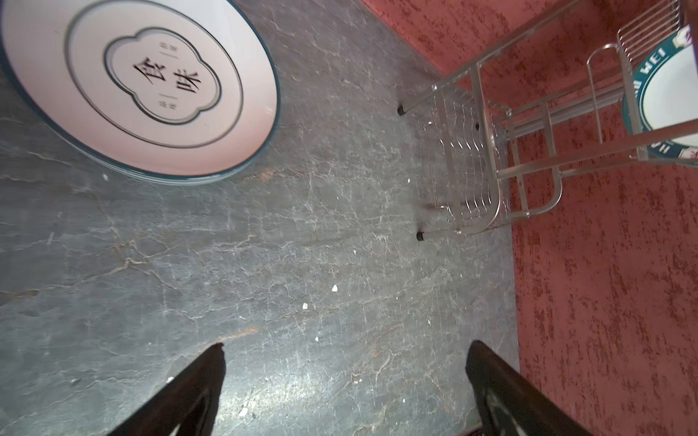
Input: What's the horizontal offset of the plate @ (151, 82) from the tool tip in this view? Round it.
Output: 0.18 m left
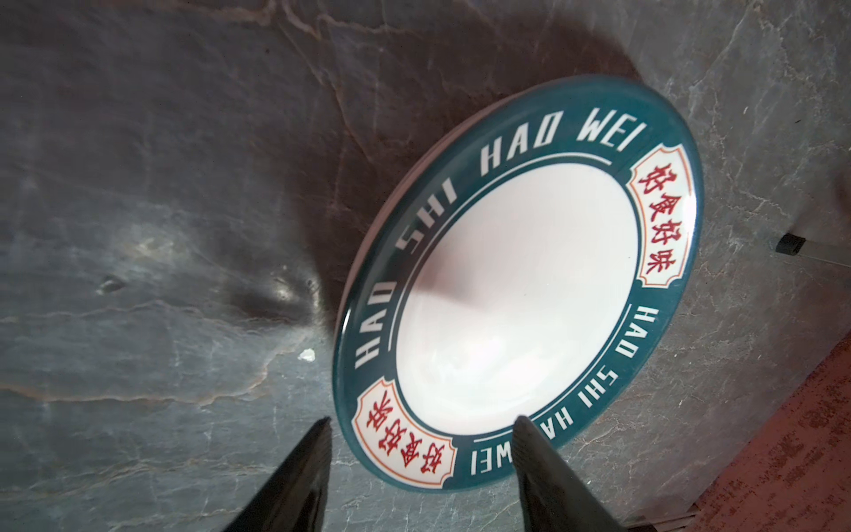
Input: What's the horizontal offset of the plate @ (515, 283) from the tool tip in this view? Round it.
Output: 0.04 m right
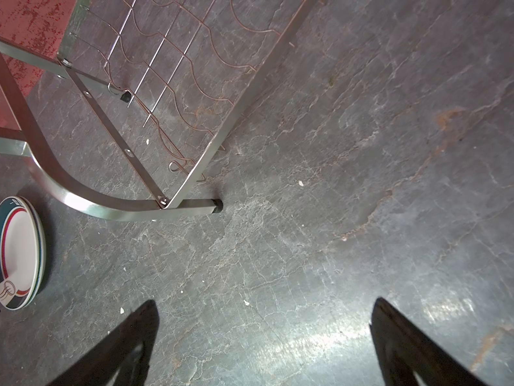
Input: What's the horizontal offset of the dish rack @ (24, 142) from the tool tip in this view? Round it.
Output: 0.16 m left
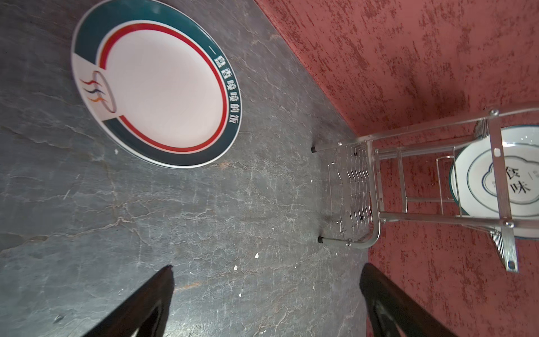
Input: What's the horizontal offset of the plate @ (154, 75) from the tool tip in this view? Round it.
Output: 0.15 m left
